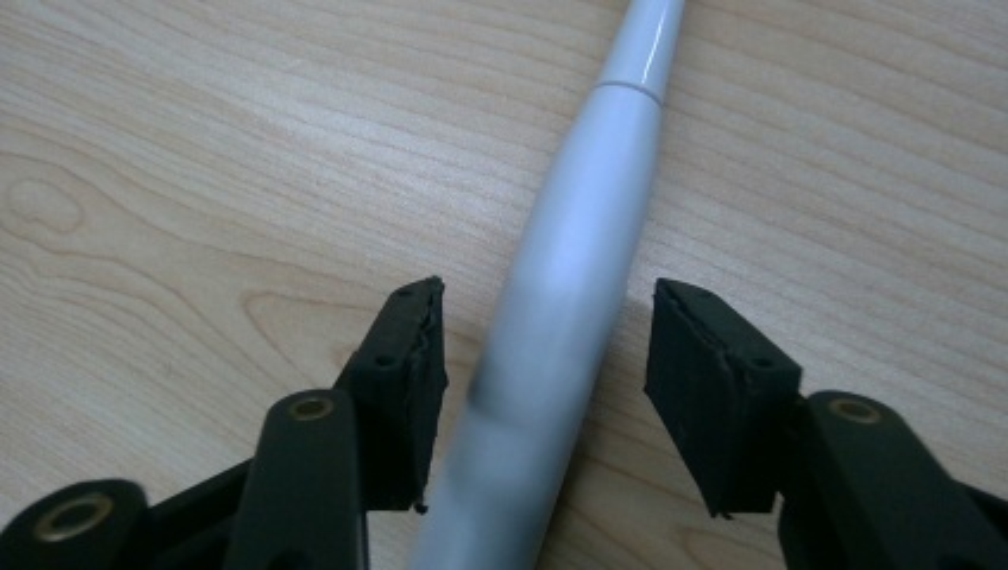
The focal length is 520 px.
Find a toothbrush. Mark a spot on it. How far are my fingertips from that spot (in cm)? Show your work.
Where the fingertips would meet: at (544, 314), depth ≈ 11.2 cm
Toothbrush: at (571, 274), depth ≈ 10.5 cm
Ahead = object depth - fingertip depth = 10.5 - 11.2 = -0.7 cm
Right of the fingertips ≈ 0.5 cm
Down from the fingertips ≈ -0.9 cm
Total distance = √(ahead² + right² + down²) = √((-0.7)² + 0.5² + (-0.9)²) = 1.2 cm
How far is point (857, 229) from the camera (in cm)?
11.8
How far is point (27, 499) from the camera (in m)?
0.13
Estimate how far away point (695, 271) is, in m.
0.12
